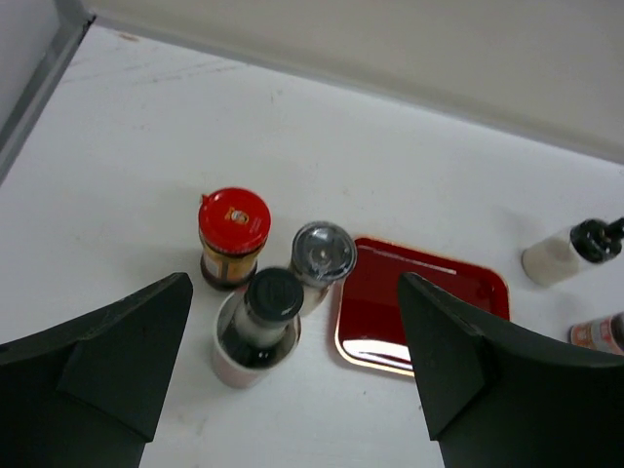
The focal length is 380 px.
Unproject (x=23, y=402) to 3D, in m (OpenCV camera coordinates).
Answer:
(-0.047, 0.027, 0.063)

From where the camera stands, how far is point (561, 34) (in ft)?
1.812

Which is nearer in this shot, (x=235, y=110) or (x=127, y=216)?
(x=127, y=216)

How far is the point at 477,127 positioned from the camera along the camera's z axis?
682 millimetres

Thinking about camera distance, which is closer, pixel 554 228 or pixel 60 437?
pixel 60 437

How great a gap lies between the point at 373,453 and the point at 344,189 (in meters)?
0.339

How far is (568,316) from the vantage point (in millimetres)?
553

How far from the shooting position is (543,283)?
1.834 feet

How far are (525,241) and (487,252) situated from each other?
0.079 meters

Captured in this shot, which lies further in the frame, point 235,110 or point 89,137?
point 235,110

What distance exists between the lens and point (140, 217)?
46.5cm

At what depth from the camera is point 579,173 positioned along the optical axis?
0.696 meters

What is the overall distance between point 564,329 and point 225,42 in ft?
2.262

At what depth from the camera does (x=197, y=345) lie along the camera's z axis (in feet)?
1.373

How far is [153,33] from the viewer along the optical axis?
1.998 ft

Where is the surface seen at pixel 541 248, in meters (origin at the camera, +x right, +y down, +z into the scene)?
(0.342, 0.012, 0.545)

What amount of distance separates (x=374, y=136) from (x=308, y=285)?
1.128ft
